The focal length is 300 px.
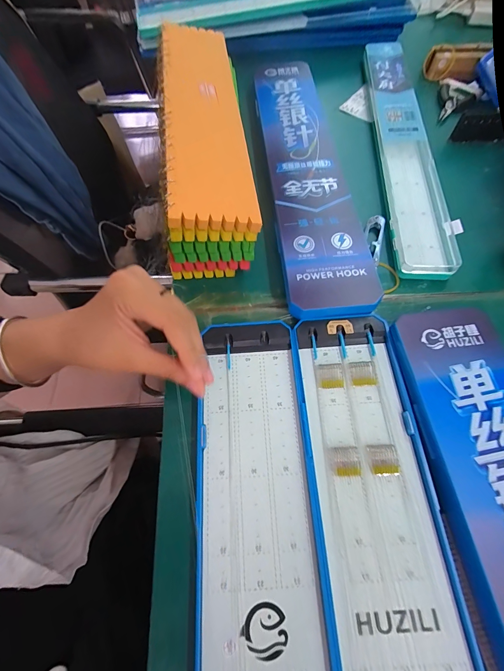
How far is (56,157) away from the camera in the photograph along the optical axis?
0.529m

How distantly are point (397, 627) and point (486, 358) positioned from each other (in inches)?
8.18

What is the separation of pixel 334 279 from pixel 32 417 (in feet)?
1.382

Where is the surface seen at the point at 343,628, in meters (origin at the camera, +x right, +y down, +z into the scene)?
(0.059, 0.190, 0.194)

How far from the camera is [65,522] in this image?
336 mm

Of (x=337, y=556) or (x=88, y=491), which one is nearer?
(x=337, y=556)

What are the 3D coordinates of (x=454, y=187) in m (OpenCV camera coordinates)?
(0.295, -0.215, 0.437)

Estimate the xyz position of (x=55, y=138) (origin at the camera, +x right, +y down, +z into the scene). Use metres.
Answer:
(-0.362, -0.362, 0.552)

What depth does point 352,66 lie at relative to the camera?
0.523m

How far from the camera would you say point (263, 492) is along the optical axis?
230 mm

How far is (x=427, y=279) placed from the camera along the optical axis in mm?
315

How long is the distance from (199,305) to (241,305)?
0.139ft

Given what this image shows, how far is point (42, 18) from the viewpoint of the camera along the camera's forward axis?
98.2cm

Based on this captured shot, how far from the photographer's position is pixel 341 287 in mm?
282

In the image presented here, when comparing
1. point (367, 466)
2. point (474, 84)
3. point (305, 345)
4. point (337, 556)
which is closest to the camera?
point (337, 556)

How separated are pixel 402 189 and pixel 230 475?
1.238ft

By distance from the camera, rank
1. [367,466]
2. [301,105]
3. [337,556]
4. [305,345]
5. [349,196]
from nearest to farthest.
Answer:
[337,556] → [367,466] → [305,345] → [349,196] → [301,105]

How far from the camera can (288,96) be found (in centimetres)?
43.4

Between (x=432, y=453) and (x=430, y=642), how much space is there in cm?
11.5

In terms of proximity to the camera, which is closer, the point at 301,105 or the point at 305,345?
the point at 305,345

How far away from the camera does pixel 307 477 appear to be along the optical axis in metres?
0.232

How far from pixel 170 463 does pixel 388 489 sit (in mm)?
173

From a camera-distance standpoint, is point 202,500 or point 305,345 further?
point 305,345
